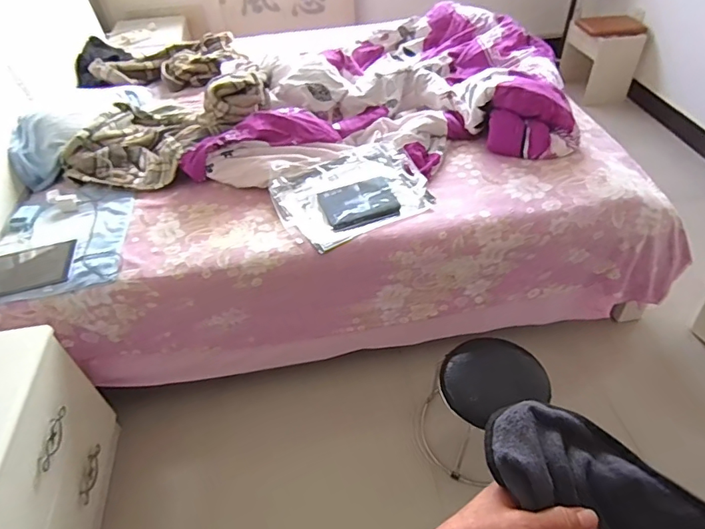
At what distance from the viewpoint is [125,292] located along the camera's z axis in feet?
4.135

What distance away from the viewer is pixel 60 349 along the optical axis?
121.1 cm

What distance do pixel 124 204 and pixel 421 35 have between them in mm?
1422

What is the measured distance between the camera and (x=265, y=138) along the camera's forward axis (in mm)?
1491

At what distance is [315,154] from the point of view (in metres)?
1.510

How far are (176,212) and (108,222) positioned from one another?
18.3cm

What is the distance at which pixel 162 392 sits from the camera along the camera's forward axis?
4.861ft

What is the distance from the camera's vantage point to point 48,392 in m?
1.113

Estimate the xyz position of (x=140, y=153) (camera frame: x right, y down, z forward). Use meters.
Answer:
(-0.689, -0.358, 1.625)

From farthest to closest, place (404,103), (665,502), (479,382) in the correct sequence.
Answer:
(404,103), (479,382), (665,502)

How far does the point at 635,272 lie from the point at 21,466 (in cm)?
163.6

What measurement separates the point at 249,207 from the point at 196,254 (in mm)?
229

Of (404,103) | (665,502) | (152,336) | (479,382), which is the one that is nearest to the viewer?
(665,502)

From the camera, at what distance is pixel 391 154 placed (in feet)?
4.965

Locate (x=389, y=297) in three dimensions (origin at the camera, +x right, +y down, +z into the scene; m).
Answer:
(0.107, 0.096, 1.387)

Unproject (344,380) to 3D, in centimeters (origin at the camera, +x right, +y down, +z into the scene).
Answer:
(-2.6, 39.2, 162.5)

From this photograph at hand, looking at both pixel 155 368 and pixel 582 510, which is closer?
pixel 582 510

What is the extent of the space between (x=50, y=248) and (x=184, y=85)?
0.963 m

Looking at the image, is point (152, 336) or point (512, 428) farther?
point (152, 336)

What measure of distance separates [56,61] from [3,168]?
1.994 feet

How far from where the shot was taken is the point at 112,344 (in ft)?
4.442

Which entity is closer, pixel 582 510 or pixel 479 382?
pixel 582 510

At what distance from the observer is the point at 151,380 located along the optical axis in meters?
1.449
